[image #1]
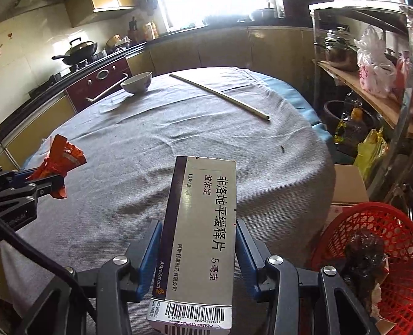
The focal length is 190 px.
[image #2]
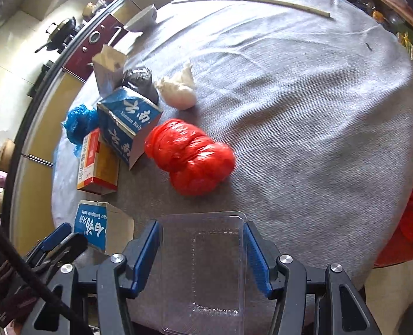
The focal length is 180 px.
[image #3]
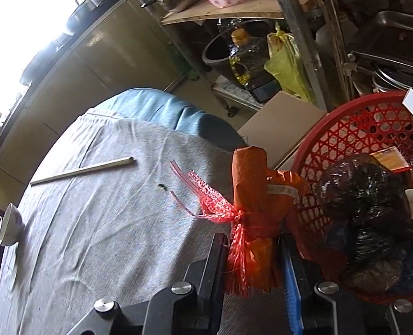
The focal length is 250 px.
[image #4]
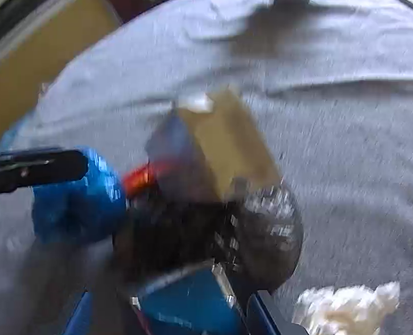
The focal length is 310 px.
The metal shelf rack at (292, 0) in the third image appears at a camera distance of 335 mm.
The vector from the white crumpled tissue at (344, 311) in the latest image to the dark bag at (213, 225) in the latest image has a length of 77 mm.
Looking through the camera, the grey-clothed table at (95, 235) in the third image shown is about 303 mm away.
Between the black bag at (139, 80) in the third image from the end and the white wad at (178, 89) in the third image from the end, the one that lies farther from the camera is the black bag.
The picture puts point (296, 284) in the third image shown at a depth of 76 mm.
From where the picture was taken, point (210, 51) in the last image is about 369 mm away.
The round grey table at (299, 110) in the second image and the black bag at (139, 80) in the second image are 155 mm apart.
